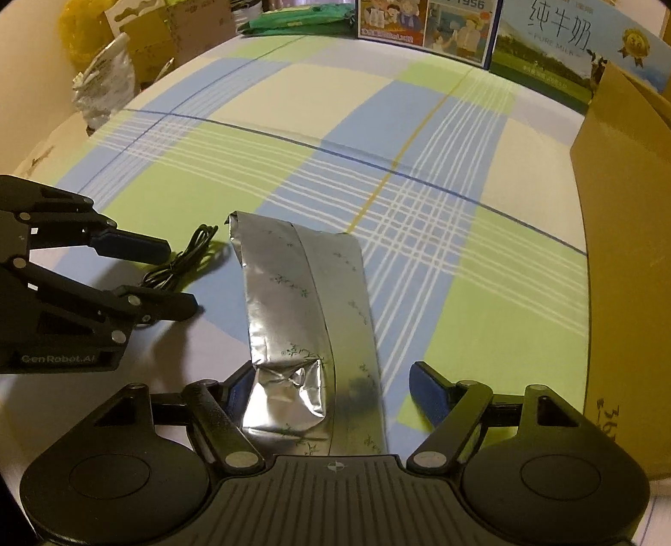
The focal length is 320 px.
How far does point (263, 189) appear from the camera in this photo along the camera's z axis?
9.53 inches

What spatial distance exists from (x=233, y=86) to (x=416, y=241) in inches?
12.74

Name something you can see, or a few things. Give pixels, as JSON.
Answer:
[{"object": "cardboard box", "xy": [628, 250]}]

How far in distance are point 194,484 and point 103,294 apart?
11.2cm

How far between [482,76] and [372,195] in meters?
0.329

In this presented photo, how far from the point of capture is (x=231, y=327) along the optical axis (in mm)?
178

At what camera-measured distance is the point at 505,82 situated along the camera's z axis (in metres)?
0.369

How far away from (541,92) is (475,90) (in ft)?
0.450

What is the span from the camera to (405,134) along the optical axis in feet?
0.914

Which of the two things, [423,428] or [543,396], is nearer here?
[543,396]

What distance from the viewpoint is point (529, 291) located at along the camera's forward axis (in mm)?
188

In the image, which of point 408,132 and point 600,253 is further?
point 408,132

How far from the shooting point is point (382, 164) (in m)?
0.255

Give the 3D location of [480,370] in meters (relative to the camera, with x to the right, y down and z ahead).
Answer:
(0.081, 0.054, 0.161)

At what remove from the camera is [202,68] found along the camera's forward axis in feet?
1.320

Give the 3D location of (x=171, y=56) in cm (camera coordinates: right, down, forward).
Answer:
(-57.0, -76.8, 83.2)

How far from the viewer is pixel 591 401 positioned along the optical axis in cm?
13.5

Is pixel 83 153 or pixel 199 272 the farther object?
pixel 83 153
